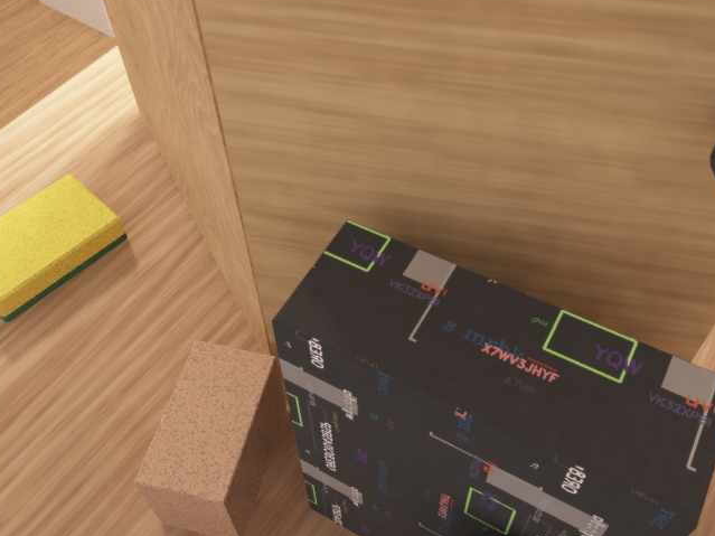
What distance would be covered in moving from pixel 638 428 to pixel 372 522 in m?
0.200

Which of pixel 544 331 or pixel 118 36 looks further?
pixel 118 36

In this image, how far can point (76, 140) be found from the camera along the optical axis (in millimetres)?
680

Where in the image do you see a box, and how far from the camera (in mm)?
(214, 441), 432 mm

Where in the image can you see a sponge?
[37, 246]

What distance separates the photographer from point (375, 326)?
30.3 centimetres

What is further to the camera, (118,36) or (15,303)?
(118,36)

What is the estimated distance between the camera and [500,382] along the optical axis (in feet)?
0.942

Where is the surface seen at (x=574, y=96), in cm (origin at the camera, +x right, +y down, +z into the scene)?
(7.9, -6.2, 28.0)

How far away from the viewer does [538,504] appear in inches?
11.93

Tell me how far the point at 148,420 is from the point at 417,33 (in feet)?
1.131

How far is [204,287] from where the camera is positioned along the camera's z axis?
0.580 meters

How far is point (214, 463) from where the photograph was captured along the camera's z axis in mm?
424

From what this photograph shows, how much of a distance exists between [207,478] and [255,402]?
0.051m

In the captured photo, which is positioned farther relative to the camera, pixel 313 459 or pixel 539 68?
pixel 313 459

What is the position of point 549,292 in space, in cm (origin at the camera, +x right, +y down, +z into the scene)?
(9.3, 1.2, 37.5)

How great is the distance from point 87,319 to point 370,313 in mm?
329

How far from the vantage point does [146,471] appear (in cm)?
42.2

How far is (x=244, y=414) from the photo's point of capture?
1.449 ft
